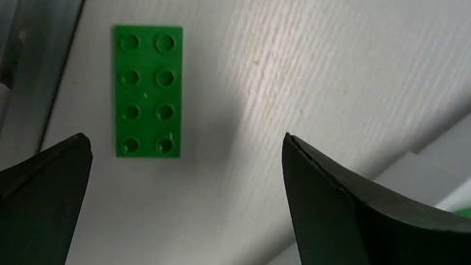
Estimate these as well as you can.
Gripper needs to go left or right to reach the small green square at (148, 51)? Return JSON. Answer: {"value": "left"}
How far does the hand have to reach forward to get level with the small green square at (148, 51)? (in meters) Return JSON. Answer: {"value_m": 0.047}
